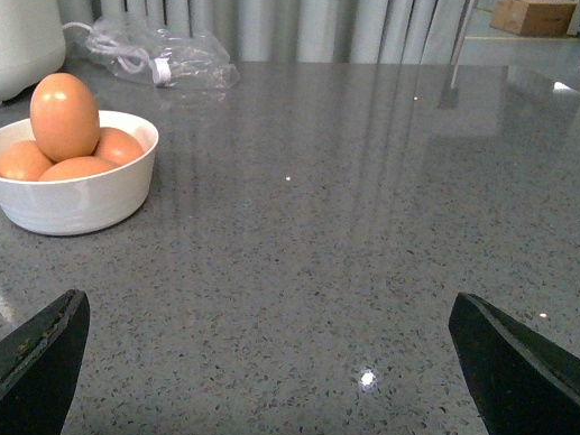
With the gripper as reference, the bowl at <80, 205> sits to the left.
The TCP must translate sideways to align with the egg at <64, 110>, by 10.9 centimetres to the left.
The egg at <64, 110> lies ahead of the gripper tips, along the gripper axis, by 19.4 centimetres.
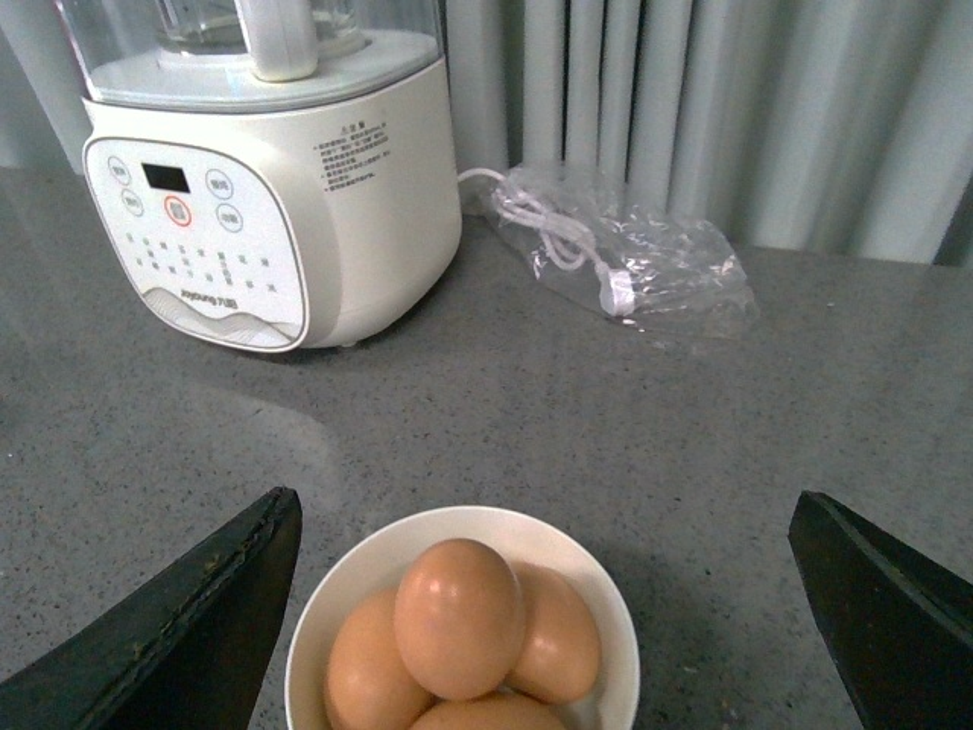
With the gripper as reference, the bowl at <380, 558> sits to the left.
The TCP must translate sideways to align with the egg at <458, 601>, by 1.7 centimetres to the left.
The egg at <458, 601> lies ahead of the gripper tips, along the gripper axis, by 4.8 centimetres.
